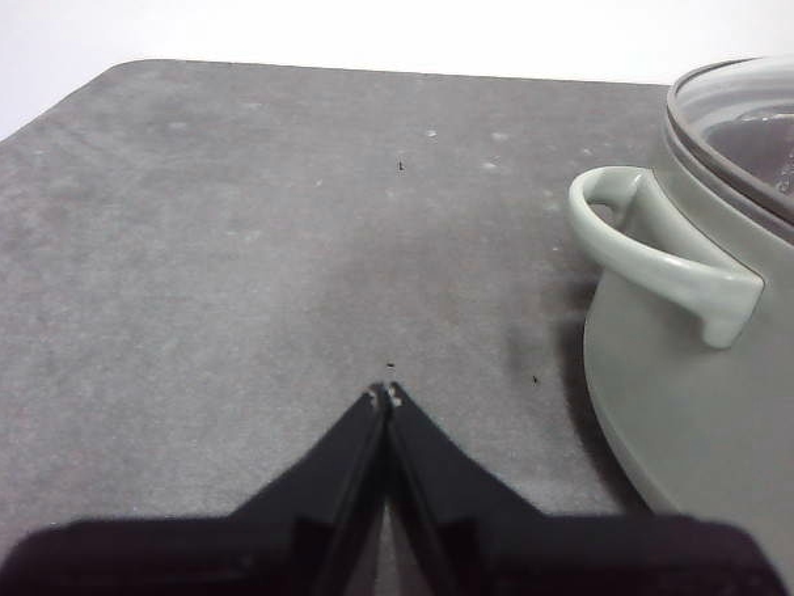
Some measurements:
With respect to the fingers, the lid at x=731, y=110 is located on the right.
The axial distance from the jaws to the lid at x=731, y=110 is 15.4 cm.
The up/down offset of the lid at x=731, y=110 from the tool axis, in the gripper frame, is 5.1 cm up.
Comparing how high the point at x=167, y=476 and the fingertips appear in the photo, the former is lower.
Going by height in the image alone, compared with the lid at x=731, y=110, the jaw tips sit lower.
